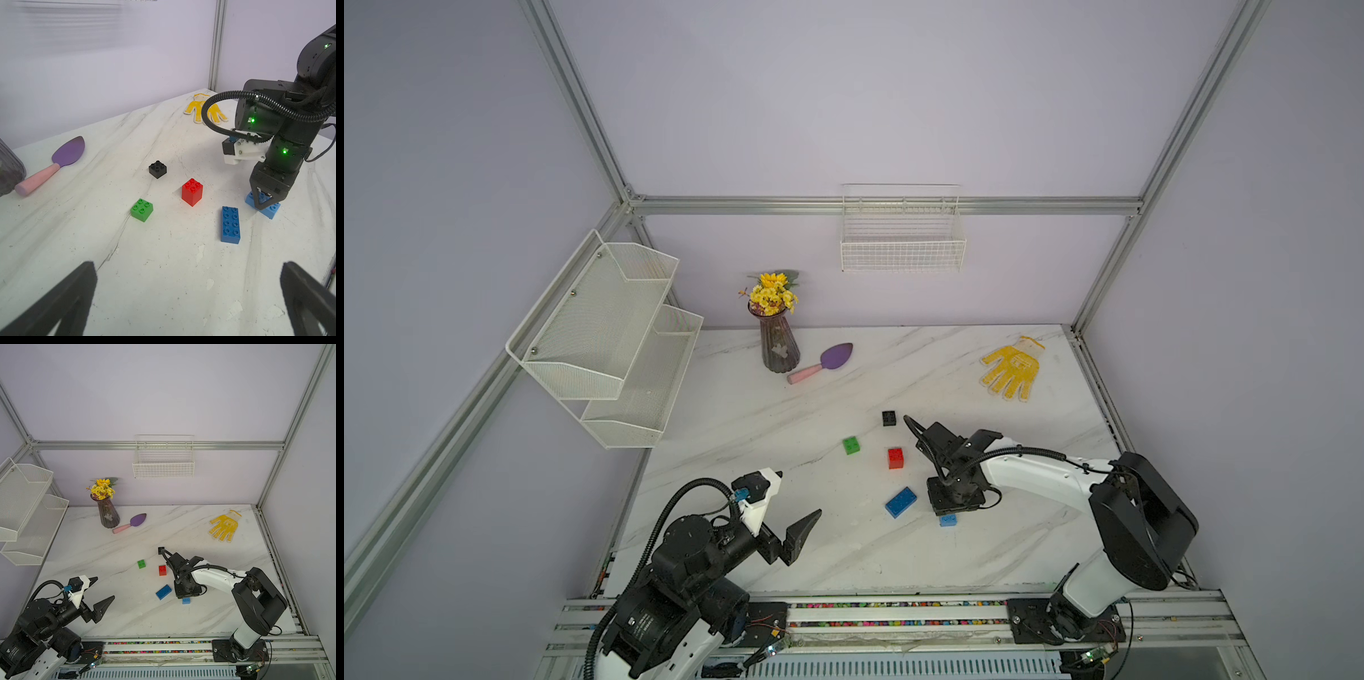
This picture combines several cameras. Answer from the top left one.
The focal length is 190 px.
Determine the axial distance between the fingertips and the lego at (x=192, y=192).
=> I'd say 26.1cm.
